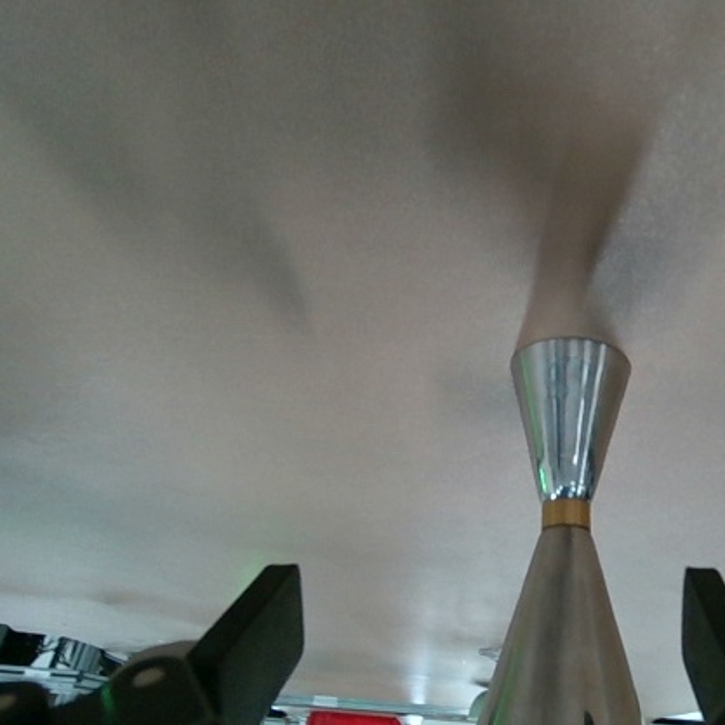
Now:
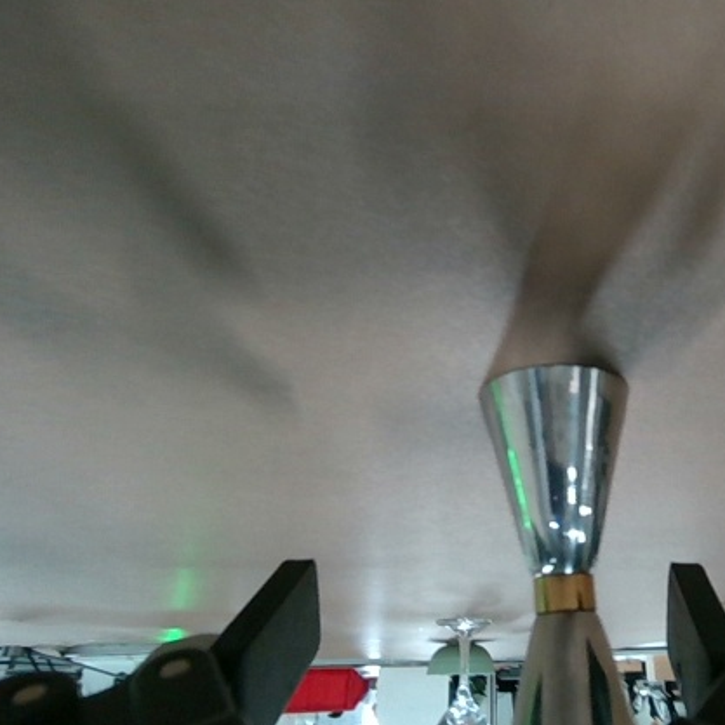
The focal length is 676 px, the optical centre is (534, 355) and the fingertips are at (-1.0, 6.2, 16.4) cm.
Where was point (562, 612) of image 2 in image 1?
[561, 526]
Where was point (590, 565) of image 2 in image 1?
[588, 496]
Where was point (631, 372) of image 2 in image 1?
[632, 350]
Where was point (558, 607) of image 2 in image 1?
[558, 522]
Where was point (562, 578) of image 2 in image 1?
[564, 501]
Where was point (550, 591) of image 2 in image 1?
[552, 511]
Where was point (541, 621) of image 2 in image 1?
[543, 538]
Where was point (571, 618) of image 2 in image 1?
[569, 534]
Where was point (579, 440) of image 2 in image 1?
[587, 394]
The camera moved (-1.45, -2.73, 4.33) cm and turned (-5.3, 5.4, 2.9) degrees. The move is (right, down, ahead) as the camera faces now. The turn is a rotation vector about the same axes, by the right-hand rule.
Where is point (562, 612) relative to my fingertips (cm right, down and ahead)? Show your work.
Match in image 1: (561, 526)
Lens distortion: small
With the camera's turn undone = (561, 526) rotated by (5.3, -5.4, -2.9) degrees = (504, 461)
Disparity in y = 461 - 612 = -151 px
Pixels from centre = 461 - 355 = 106 px
Depth = (focal length * move down - pixels from centre * move ahead) / disparity = (676 * (-2.73) - 106 * 4.33) / (-151) = (-1845.48 - 458.98) / (-151) = -2304.46 / (-151) = 15.3 cm
Right of the camera = (x - centre x) * depth / focal length = (562 - 534) * 15.3 / 676 = 0.6 cm
Down from the camera = (y - centre y) * depth / focal length = (612 - 355) * 15.3 / 676 = 5.8 cm
From the fingertips = (right, down, depth) - fingertips = (0.6, 5.8, 15.3) - (-1.0, 6.2, 16.4) = (1.6, -0.4, -1.1) cm
Between the fingers? yes
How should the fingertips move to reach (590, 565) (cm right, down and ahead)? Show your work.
Match in image 1: (588, 496)
Lens distortion: small
With the camera's turn undone = (588, 496) rotated by (5.3, -5.4, -2.9) degrees = (529, 430)
Disparity in y = 430 - 565 = -135 px
Pixels from centre = 430 - 355 = 75 px
Depth = (focal length * move down - pixels from centre * move ahead) / disparity = (676 * (-2.73) - 75 * 4.33) / (-135) = (-1845.48 - 324.75) / (-135) = -2170.23 / (-135) = 16.1 cm
Right of the camera = (x - centre x) * depth / focal length = (590 - 534) * 16.1 / 676 = 1.3 cm
Down from the camera = (y - centre y) * depth / focal length = (565 - 355) * 16.1 / 676 = 5.0 cm
From the fingertips = (right, down, depth) - fingertips = (1.3, 5.0, 16.1) - (-1.0, 6.2, 16.4) = (2.3, -1.2, -0.3) cm
Between the fingers? maybe
